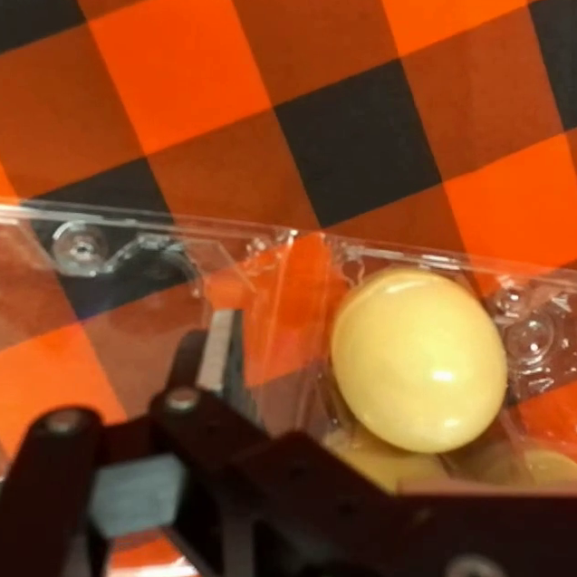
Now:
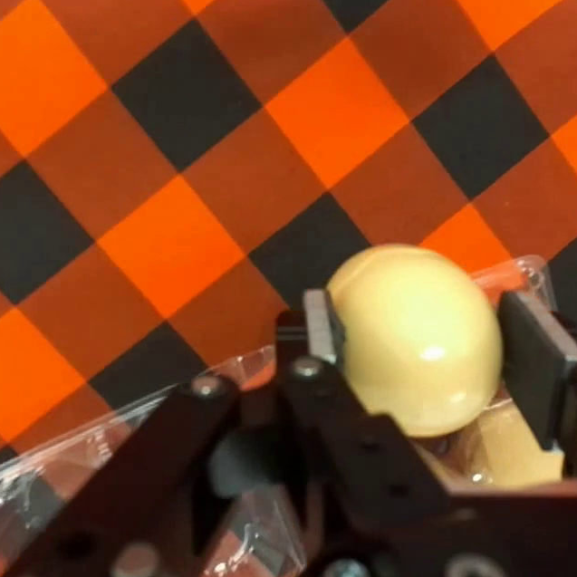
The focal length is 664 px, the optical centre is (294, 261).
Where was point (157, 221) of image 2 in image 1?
[173, 22]
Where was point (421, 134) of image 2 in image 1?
[535, 25]
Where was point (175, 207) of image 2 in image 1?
[202, 12]
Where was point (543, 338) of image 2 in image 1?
on the gripper
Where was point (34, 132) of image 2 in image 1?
out of view
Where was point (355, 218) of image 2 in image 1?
[420, 105]
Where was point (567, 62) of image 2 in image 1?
out of view
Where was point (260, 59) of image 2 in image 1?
out of view
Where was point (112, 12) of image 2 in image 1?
out of view
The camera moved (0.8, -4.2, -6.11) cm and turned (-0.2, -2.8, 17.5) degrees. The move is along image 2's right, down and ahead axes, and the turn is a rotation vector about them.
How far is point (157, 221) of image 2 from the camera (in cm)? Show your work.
In image 1: (173, 22)
Lens distortion: small
Without the rotation = (173, 22) rotated by (0.2, 2.8, -17.5) degrees = (140, 64)
Parallax in y = 64 - 221 = -157 px
Pixels from centre = 64 - 261 = -197 px
Depth = (focal length · move down - pixels from centre · move ahead) / parallax = (664 · (-4.2) - (-197) · (-6.11)) / (-157) = (-2788.8 - 1203.67) / (-157) = -3992.47 / (-157) = 25.4 cm
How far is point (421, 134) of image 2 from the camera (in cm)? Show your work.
In image 1: (535, 25)
Lens distortion: small
Without the rotation = (535, 25) rotated by (0.2, 2.8, -17.5) degrees = (488, -49)
Parallax in y = -49 - 134 = -183 px
Pixels from centre = -49 - 261 = -310 px
Depth = (focal length · move down - pixels from centre · move ahead) / parallax = (664 · (-4.2) - (-310) · (-6.11)) / (-183) = (-2788.8 - 1894.1) / (-183) = -4682.9 / (-183) = 25.6 cm
